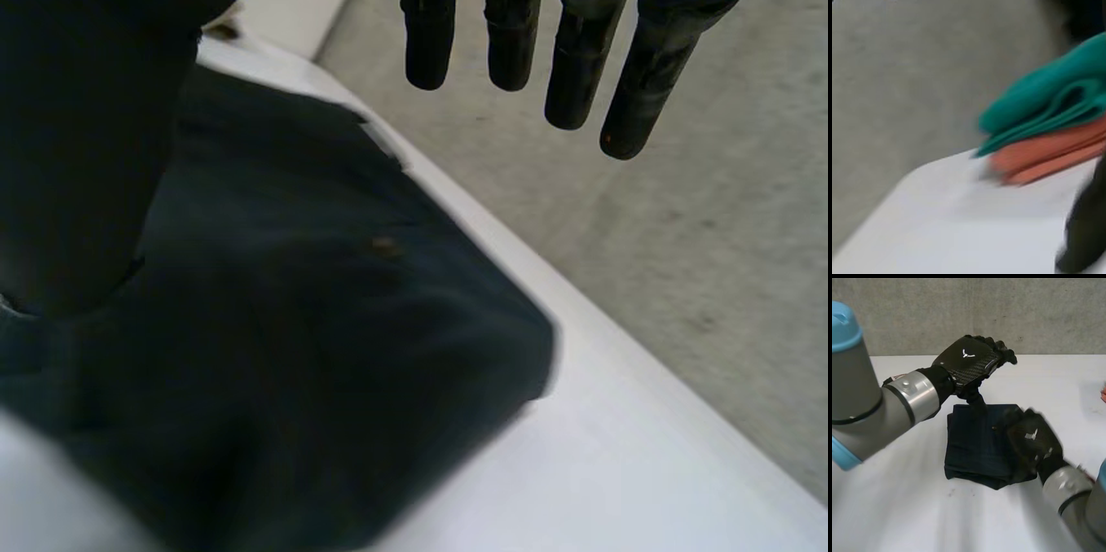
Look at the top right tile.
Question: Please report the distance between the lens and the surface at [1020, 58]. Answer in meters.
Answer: 1.51 m

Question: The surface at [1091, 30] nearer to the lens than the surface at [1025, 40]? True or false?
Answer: False

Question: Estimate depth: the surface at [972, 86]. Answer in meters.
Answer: 1.25 m

